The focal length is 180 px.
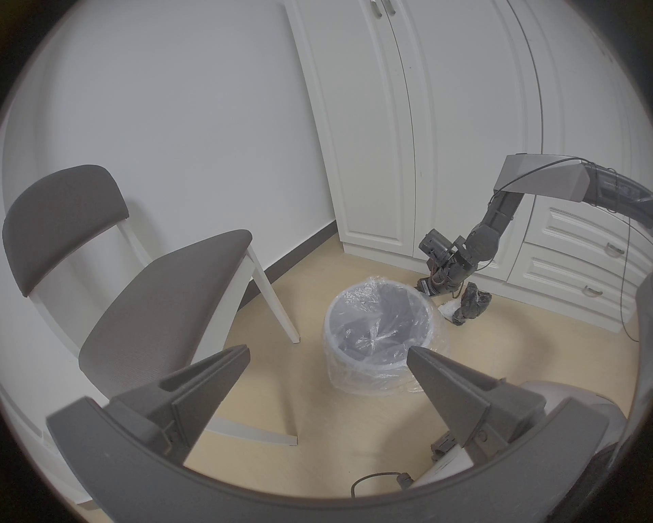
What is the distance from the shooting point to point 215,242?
34.7 centimetres

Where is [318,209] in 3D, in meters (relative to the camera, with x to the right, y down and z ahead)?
(-0.052, -0.331, 1.091)

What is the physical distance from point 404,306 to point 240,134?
88.0 centimetres

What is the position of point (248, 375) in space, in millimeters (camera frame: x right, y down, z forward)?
(-273, 393, 520)

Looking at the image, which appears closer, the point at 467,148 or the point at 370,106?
the point at 467,148

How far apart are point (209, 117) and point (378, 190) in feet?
2.42

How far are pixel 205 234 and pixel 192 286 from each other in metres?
0.52

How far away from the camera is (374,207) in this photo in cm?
72.1

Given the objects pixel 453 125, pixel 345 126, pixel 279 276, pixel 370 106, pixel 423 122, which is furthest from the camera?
pixel 279 276

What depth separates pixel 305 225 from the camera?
1.04m

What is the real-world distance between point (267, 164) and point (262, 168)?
0.126 ft

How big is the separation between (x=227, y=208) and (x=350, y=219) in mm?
564

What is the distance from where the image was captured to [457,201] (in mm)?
487

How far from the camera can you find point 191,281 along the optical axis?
232mm

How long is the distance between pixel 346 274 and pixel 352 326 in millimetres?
469

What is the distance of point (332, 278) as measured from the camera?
34.15 inches

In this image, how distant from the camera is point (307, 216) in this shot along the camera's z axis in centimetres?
103.7

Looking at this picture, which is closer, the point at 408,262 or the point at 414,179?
the point at 414,179

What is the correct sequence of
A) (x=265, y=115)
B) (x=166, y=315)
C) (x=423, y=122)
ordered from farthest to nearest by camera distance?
1. (x=265, y=115)
2. (x=423, y=122)
3. (x=166, y=315)

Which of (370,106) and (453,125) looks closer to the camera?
(453,125)

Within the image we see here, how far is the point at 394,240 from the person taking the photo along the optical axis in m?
0.75

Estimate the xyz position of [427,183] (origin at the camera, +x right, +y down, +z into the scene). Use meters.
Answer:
(0.343, -0.268, 0.522)

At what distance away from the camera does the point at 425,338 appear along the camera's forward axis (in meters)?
0.29
